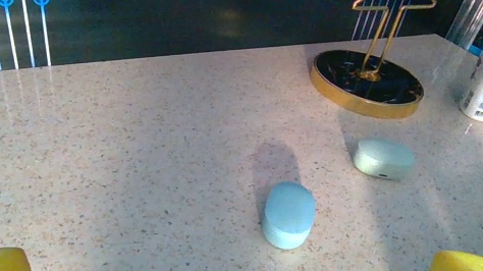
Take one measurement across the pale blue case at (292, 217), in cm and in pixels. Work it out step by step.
Physical span ≈ 4.1 cm
Endpoints: (264, 206), (312, 226)
Span in pixels = sqrt((312 - 264)^2 + (226 - 206)^2) = 52 px
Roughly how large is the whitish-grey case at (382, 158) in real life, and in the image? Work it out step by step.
Physical span ≈ 5.7 cm
Endpoints: (354, 154), (412, 164)
Span in pixels = sqrt((412 - 354)^2 + (164 - 154)^2) = 59 px
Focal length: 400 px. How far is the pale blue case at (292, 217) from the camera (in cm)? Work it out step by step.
Distance = focal length * physical span / span in pixels = 400 * 4.1 / 52 = 31.5 cm
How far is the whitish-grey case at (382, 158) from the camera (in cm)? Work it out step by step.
Distance = focal length * physical span / span in pixels = 400 * 5.7 / 59 = 38.6 cm
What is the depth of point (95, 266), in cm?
28.5
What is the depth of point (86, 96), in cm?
45.1
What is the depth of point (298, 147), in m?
0.432
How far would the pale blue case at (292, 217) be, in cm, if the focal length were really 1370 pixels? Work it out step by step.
Distance = focal length * physical span / span in pixels = 1370 * 4.1 / 52 = 108.0 cm
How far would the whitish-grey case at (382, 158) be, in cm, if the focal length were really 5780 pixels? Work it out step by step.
Distance = focal length * physical span / span in pixels = 5780 * 5.7 / 59 = 558.4 cm
